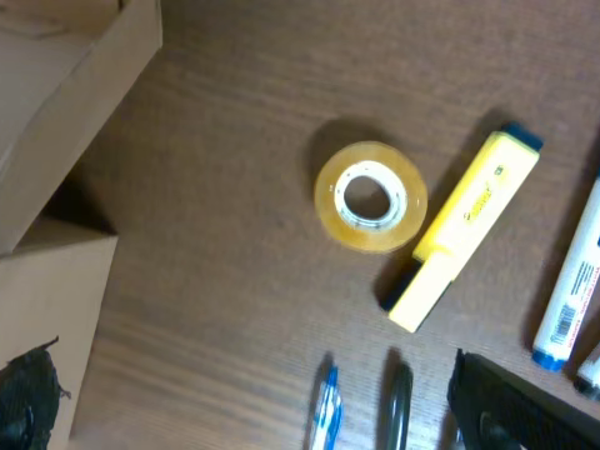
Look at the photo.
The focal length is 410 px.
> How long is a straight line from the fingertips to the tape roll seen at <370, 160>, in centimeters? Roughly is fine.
14 cm
